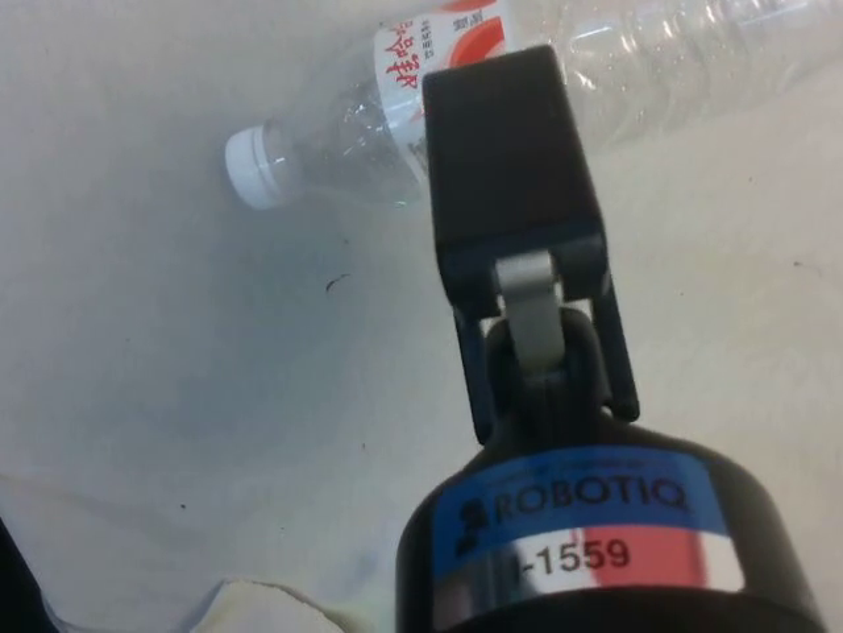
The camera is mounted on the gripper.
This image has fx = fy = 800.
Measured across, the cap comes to 0.9 inches.
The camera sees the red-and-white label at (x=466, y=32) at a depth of 10.6 inches.
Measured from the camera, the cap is 12.2 inches away.
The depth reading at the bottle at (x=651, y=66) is 10.2 inches.
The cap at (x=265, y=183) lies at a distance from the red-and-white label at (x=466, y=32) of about 3.8 inches.
